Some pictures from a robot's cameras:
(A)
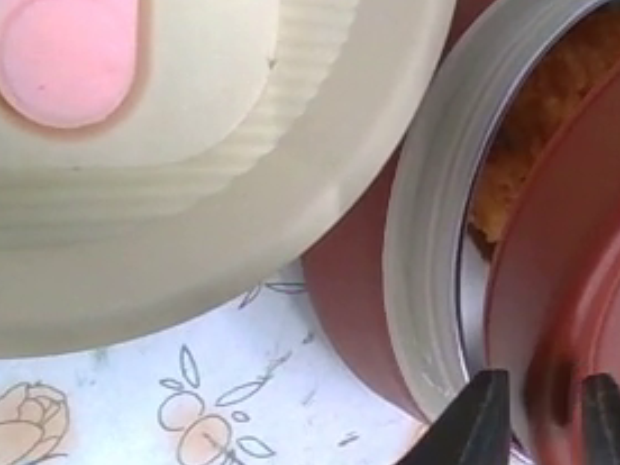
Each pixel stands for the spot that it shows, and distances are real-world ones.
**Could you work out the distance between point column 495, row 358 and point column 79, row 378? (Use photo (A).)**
Approx. 0.088 m.

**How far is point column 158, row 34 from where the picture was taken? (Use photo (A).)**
Approx. 0.125 m.

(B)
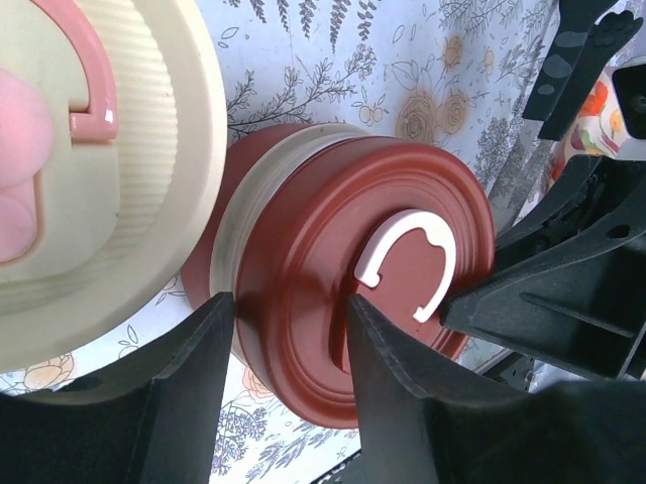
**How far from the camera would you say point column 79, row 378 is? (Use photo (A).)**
Approx. 0.202 m.

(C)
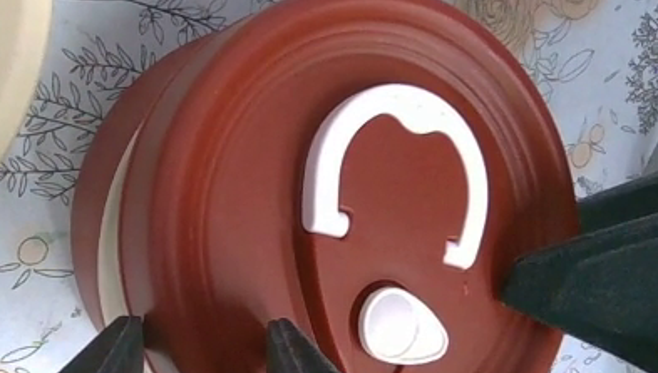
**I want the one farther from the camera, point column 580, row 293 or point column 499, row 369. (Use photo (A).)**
Point column 499, row 369.

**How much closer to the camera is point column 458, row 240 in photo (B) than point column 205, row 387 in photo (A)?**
0.035 m.

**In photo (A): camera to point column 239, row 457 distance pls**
Approx. 0.225 m.

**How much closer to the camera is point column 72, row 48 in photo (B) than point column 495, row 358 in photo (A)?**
0.059 m.

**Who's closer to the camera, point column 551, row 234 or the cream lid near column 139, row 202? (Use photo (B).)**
The cream lid near column 139, row 202.

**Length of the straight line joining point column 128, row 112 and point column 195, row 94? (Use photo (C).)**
Approx. 0.044 m.

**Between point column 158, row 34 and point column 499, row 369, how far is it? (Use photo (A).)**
Approx. 0.070 m.

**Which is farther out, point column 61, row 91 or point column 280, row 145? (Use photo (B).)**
Point column 280, row 145.

